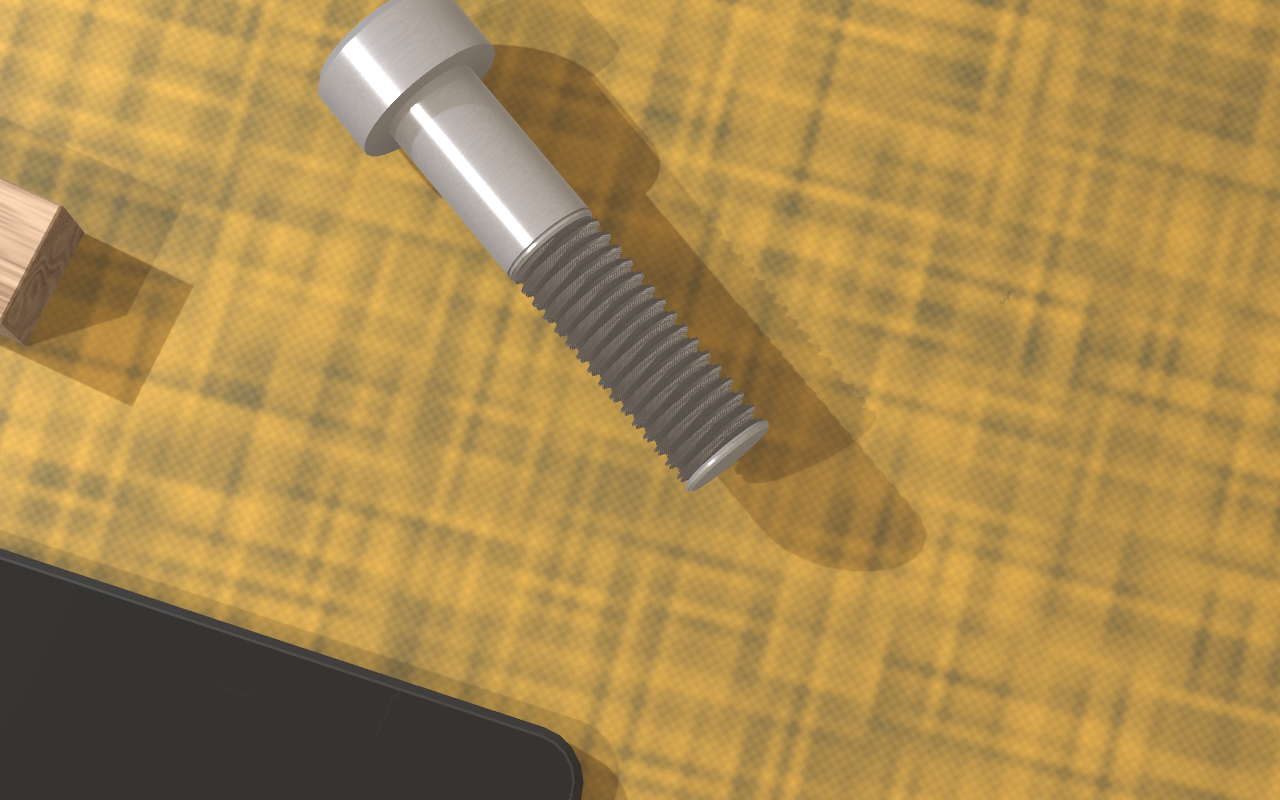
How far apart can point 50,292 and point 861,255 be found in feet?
0.504

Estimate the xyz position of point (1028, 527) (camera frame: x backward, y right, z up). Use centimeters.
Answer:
(-48.7, 7.3, -2.4)

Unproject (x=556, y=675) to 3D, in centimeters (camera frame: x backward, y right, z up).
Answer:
(-48.1, -1.5, -5.1)

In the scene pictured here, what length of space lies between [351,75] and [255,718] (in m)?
0.118

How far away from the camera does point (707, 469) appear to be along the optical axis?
465mm

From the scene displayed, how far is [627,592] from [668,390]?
41 mm

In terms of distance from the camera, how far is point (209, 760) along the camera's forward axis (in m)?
0.470

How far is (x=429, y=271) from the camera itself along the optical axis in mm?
495

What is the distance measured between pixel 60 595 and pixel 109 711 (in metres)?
0.023

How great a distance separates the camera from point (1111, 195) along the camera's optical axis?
1.637 feet

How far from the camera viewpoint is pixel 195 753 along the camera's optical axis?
47.0 cm

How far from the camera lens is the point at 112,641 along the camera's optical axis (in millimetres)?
474

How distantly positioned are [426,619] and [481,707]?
2.1 centimetres

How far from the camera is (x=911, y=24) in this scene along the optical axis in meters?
0.505

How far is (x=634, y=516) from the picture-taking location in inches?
19.16

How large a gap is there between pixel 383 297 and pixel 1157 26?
15.8 centimetres

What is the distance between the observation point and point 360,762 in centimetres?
47.0

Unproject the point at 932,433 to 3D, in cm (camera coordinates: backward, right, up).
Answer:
(-49.0, 5.5, -0.6)
